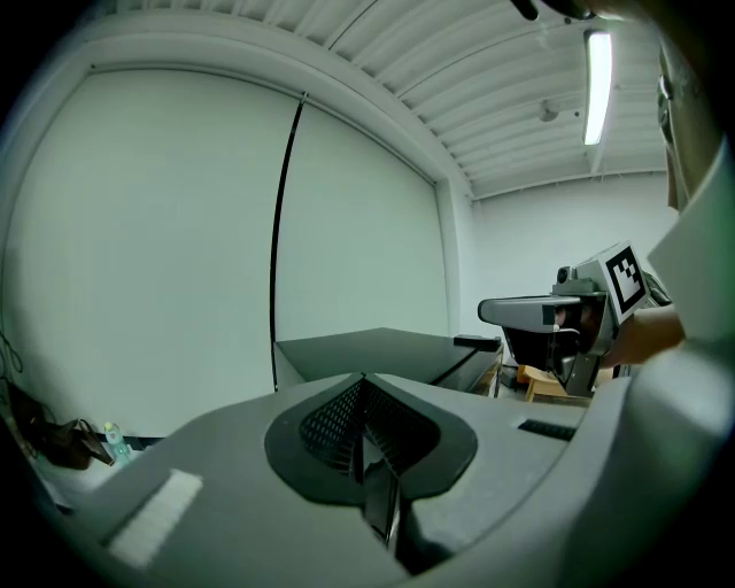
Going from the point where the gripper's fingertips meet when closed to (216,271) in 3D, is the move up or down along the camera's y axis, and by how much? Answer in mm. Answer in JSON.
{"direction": "up", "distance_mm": 132}

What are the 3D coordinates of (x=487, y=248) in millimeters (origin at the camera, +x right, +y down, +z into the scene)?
(1873, -638, 2303)

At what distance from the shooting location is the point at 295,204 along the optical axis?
862 mm

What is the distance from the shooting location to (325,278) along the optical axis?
0.972m

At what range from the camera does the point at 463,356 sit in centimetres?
27.6

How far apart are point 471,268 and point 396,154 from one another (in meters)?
1.607

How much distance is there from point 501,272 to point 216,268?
120.92 inches

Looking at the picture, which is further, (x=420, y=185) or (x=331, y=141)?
(x=420, y=185)

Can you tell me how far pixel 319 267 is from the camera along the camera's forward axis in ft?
3.128

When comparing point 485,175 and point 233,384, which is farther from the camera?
point 485,175

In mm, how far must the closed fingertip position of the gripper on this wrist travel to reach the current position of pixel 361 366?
157

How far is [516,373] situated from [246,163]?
10.077ft

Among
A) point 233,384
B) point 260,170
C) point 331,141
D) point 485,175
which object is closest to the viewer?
point 233,384

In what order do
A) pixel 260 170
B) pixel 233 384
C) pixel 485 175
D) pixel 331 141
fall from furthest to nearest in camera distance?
pixel 485 175 → pixel 331 141 → pixel 260 170 → pixel 233 384

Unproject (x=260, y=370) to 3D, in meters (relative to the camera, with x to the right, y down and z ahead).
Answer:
(-0.485, 0.371, 0.688)

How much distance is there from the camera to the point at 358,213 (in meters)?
1.137

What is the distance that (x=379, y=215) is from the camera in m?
1.264

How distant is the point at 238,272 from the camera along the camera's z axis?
66.2 cm

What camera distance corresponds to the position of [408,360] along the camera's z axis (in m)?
0.277

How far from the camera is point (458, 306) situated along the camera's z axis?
1746 millimetres

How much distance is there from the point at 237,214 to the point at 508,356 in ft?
10.700

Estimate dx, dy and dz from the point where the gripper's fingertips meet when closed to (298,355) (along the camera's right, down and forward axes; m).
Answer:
(-0.132, 0.067, 0.187)

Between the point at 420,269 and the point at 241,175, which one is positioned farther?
the point at 420,269

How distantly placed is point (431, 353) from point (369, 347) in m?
0.127

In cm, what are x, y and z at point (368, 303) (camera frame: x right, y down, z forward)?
(1.9, 9.1, 115.6)

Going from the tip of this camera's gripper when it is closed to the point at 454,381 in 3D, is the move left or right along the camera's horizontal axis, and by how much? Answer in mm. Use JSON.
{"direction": "right", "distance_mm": 107}

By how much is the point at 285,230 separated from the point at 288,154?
0.483 m
